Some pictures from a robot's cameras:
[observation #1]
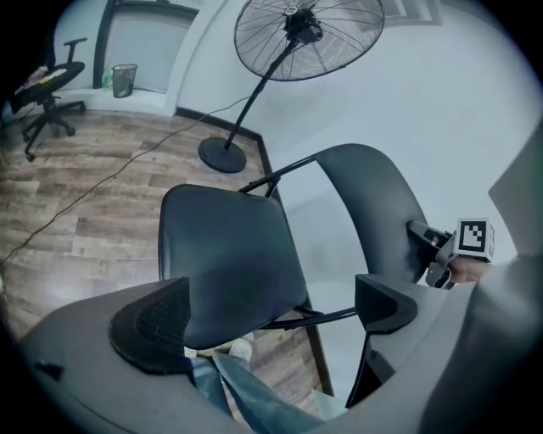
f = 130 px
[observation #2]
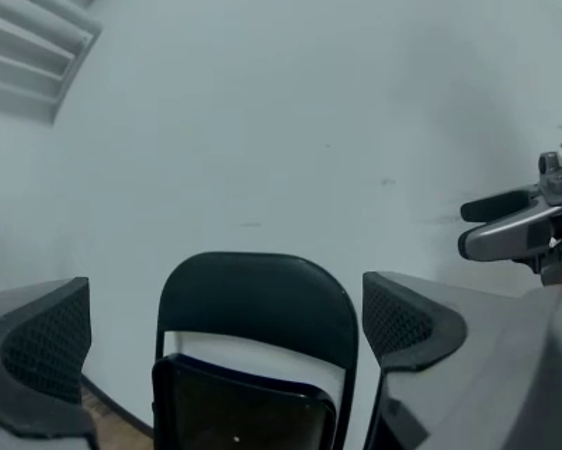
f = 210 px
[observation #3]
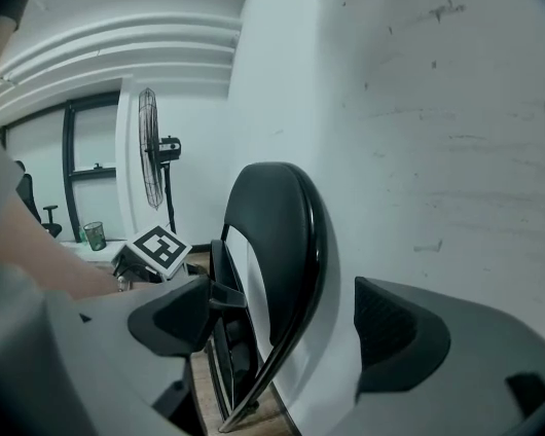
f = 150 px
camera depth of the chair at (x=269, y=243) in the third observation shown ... 15.5cm
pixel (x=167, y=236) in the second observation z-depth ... 51.8cm
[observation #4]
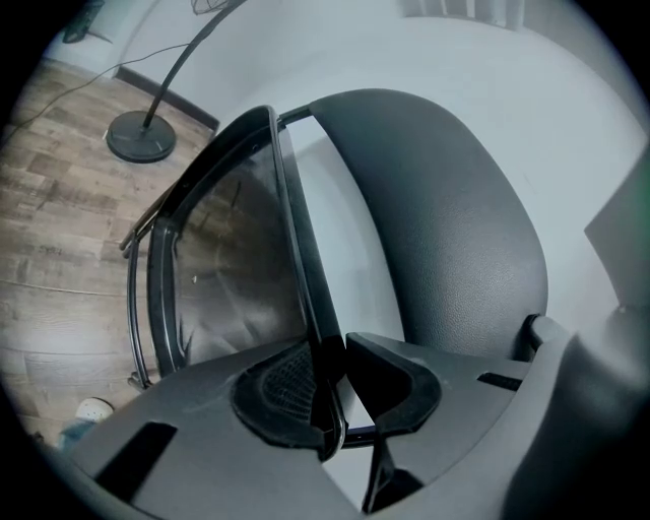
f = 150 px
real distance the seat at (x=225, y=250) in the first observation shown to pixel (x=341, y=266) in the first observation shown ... 59.7cm
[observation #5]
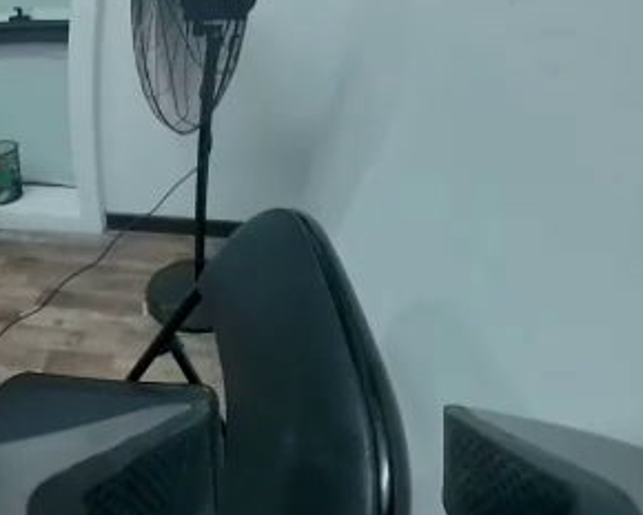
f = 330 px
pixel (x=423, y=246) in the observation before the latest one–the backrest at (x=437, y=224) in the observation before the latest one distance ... 3.0cm
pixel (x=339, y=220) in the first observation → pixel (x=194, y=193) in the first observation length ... 65.2cm
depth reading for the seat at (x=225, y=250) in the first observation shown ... 29.2cm
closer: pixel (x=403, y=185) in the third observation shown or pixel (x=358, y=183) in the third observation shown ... pixel (x=403, y=185) in the third observation shown
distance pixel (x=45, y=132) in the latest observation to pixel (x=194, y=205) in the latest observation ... 90.4cm
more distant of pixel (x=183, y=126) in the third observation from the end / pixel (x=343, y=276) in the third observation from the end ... pixel (x=183, y=126) in the third observation from the end
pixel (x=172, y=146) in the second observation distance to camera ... 49.2cm
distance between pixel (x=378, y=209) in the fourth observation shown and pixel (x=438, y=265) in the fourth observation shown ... 9.1cm
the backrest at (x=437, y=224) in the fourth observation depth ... 14.8cm
